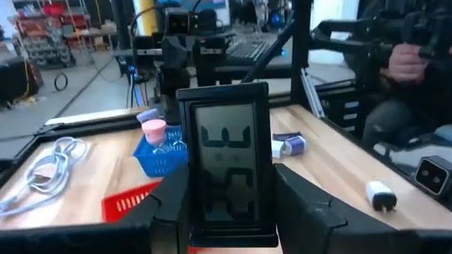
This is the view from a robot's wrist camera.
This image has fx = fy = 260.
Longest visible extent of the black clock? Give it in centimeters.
roughly 6.0cm

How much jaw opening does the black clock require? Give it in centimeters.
roughly 3.1cm

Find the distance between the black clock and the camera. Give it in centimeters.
roughly 9.7cm

